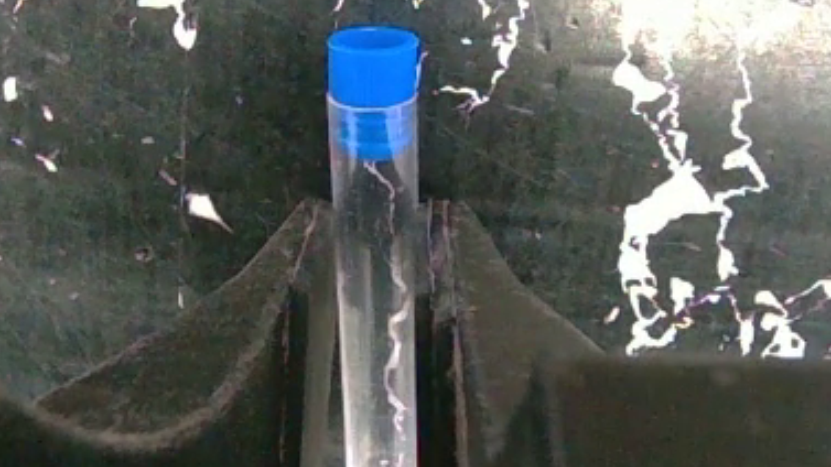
true width of the blue cap at (x=373, y=71) - 12 millimeters
camera range to the blue cap at (x=373, y=71) - 132 millimeters
longest side of the blue cap at (x=373, y=71) - 19 millimeters
